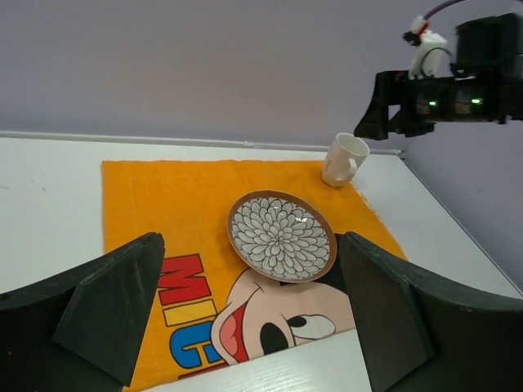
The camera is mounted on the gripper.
The width across the plate works out to 20.3 centimeters.
The range from the camera to the cloth is 46.2 centimeters.
The plate appears at a camera distance of 59.9 centimeters.
